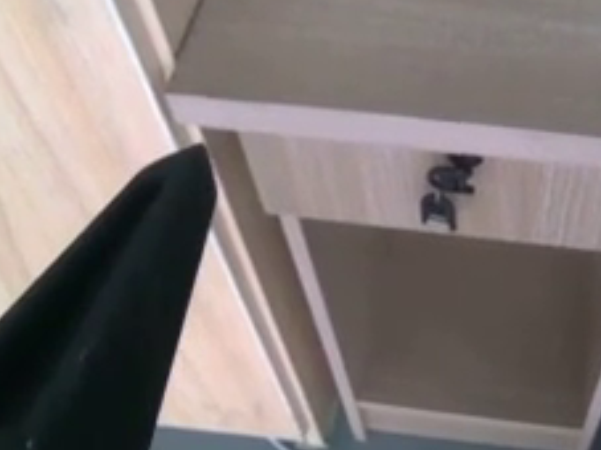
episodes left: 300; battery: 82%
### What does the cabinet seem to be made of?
Wood or wood-look board

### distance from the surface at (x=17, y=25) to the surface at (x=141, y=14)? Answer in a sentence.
A straight line from the surface at (x=17, y=25) to the surface at (x=141, y=14) would be 7 centimetres long.

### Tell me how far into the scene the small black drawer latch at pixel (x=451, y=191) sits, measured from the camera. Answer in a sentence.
The camera sees the small black drawer latch at pixel (x=451, y=191) at a depth of 53 centimetres.

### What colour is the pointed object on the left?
Black

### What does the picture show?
A pointed black object, likely part of the gripper, is in front of a light wood-look cabinet with a drawer that has a key in its lock and an open compartment below.

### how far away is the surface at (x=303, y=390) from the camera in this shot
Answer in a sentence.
In this image, the depth of the surface at (x=303, y=390) is roughly 94 centimetres.

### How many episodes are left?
There are 300 episodes left.

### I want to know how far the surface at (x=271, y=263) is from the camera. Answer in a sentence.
Along the camera's viewing axis, the surface at (x=271, y=263) is 75 centimetres out.

